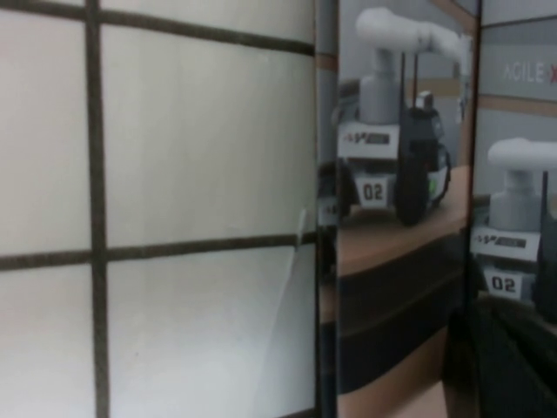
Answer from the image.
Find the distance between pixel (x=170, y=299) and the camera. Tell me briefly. The depth is 133 mm.
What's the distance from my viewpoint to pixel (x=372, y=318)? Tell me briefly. Depth: 113 mm.
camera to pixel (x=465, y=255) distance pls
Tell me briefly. I'd estimate 129 mm.
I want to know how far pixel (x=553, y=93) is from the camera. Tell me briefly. Maybe 119 mm.
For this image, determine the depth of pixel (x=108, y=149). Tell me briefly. The camera is 123 mm from pixel (x=108, y=149).
